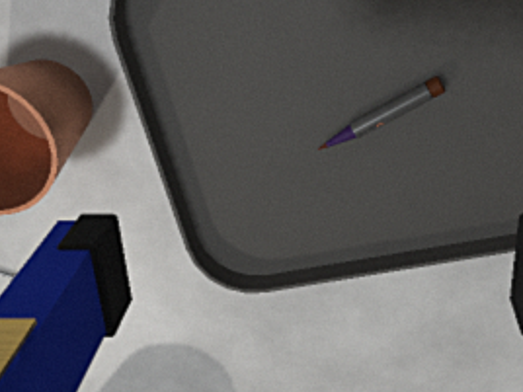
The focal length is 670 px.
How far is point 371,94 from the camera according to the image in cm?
41.7

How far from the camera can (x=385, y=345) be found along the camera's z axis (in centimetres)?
50.7

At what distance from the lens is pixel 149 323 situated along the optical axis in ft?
1.736

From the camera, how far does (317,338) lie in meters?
0.513

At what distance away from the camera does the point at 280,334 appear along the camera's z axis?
51.6 centimetres
